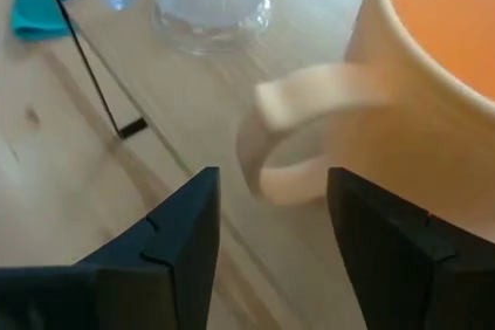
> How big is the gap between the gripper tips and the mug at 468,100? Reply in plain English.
The distance from the fingertips to the mug at 468,100 is 54 millimetres.
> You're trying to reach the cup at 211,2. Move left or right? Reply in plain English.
For alignment with the cup at 211,2, the direction of travel is left.
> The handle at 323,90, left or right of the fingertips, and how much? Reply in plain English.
I need to move sideways to line up with the handle at 323,90, and the move is 7 millimetres right.
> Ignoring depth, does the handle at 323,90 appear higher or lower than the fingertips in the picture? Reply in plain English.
In the picture, the handle at 323,90 appears higher than the fingertips.
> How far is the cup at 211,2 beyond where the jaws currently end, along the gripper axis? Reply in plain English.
The gripper's remaining advance to be level with the cup at 211,2 is 119 millimetres.
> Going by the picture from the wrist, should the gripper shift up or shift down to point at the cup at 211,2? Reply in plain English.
As shown by the wrist cam, the gripper reaches the cup at 211,2 in aim by moving up.
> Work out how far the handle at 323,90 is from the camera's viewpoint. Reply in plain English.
In this image, the depth of the handle at 323,90 is roughly 86 millimetres.
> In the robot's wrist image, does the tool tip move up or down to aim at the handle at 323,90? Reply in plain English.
For pointing at the handle at 323,90, the required shift in the wrist image is up.
